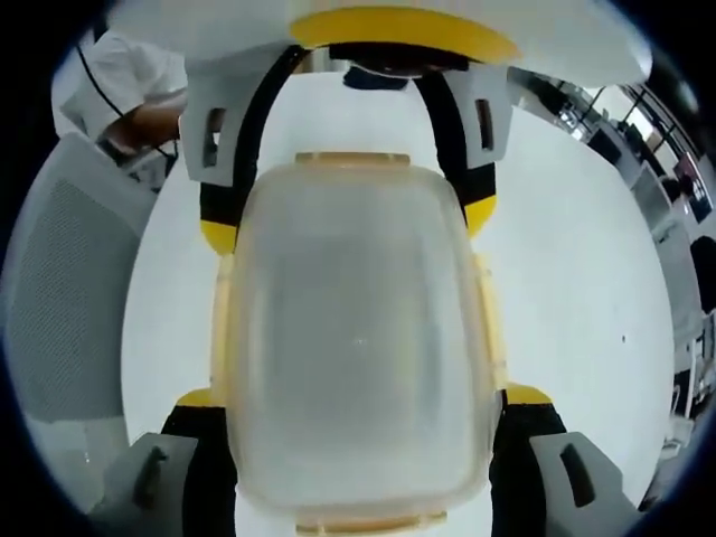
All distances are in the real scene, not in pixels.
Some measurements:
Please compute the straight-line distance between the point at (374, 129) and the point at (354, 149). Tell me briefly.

Close to 1.9 in.

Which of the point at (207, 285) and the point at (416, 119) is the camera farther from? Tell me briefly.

Farther: the point at (416, 119)

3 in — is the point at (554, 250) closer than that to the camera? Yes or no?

No

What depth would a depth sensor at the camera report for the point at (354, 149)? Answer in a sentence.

The depth is 8.6 in.

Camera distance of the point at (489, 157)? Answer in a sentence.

The camera is 3.3 in from the point at (489, 157).

